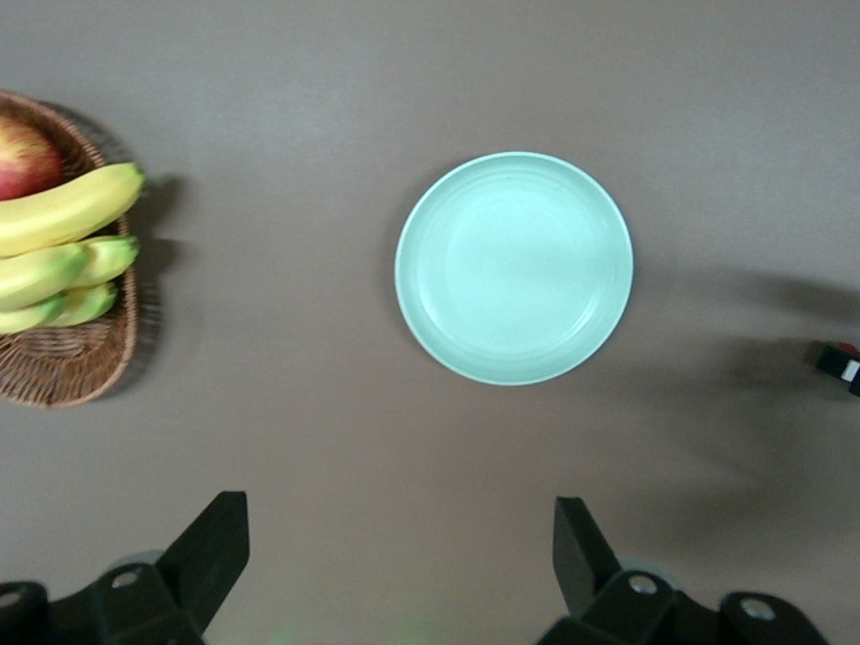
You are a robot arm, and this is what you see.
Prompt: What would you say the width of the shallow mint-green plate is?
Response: Somewhere near 203 mm.

